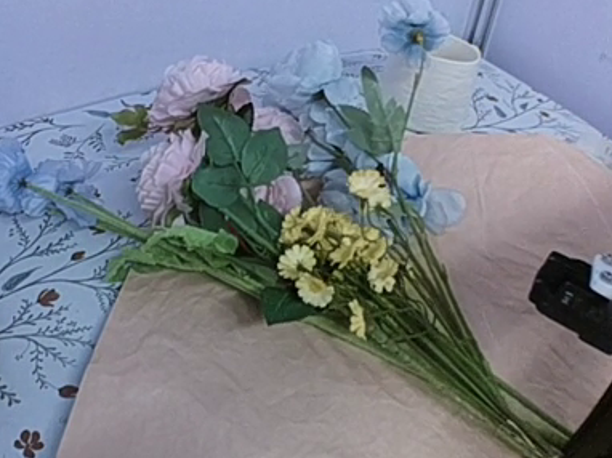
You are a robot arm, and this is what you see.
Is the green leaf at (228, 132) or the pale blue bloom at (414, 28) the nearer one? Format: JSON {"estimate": "green leaf"}
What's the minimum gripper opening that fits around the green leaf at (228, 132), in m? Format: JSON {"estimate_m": 0.029}
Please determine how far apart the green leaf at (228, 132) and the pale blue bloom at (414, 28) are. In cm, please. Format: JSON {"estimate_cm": 19.2}
